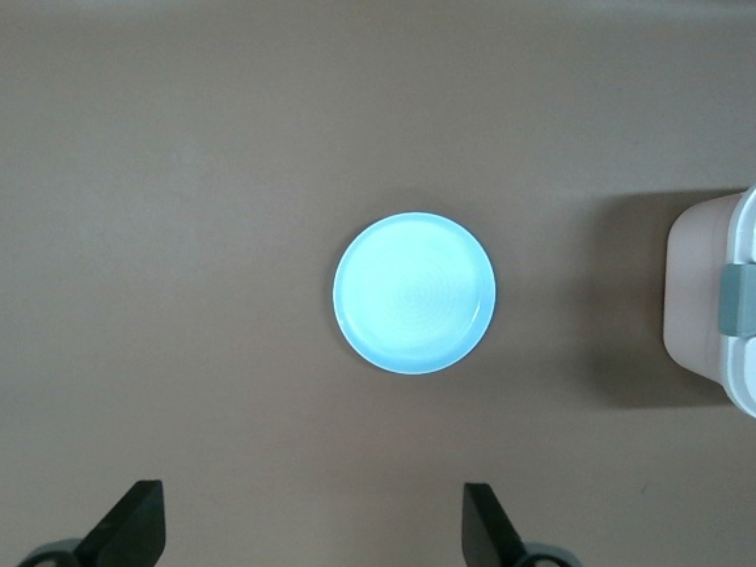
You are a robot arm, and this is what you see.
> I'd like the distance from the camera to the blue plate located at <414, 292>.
59.7 centimeters
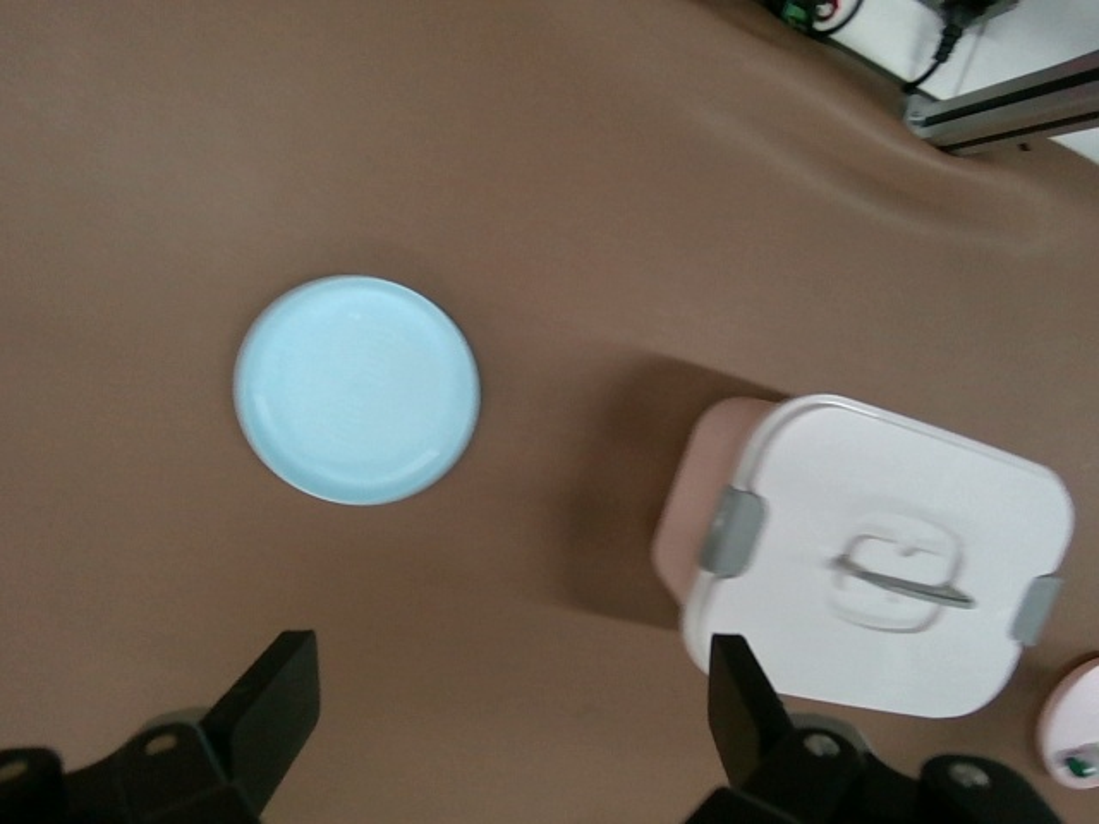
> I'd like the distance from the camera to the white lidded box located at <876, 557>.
52.5 centimeters
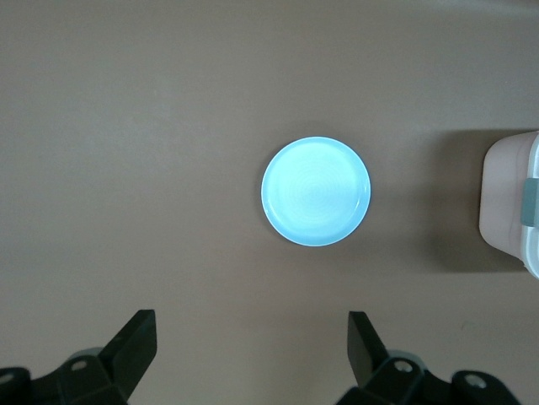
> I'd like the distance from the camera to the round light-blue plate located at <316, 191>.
56.9 centimeters
